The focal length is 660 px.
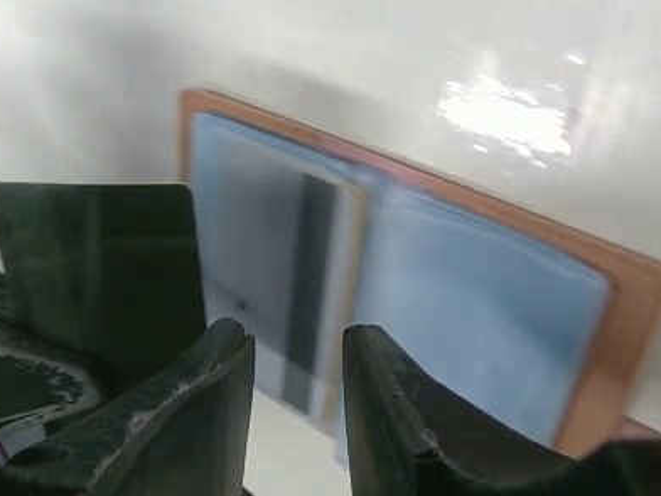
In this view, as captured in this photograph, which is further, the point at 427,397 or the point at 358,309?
the point at 358,309

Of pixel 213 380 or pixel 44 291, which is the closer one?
pixel 213 380

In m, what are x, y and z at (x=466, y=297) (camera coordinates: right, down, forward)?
(0.035, 0.013, 0.174)

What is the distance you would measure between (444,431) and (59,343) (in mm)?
128

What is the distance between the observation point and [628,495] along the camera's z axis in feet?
0.106

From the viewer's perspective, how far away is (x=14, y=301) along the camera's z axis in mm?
172

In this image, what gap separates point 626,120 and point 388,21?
63 millimetres

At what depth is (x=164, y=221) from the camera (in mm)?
161

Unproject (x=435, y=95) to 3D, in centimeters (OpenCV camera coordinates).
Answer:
(2.6, -3.8, 16.6)

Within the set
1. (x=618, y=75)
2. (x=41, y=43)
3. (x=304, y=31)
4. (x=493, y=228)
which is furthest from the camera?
(x=41, y=43)

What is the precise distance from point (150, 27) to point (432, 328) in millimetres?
142

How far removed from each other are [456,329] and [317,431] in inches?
3.19

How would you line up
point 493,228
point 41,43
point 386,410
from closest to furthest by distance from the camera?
1. point 386,410
2. point 493,228
3. point 41,43

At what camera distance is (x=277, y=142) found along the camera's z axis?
0.202 metres

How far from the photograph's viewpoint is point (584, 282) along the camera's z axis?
0.501 ft

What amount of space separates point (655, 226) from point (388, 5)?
0.082m

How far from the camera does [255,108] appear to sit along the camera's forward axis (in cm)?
20.6

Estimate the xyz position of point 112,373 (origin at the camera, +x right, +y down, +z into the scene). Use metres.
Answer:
(-0.059, 0.034, 0.178)

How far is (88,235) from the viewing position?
16.0cm

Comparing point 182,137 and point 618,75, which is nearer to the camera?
point 618,75

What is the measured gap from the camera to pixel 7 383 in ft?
0.584

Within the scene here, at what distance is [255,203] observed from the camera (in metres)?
0.216

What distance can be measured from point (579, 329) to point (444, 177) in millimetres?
49
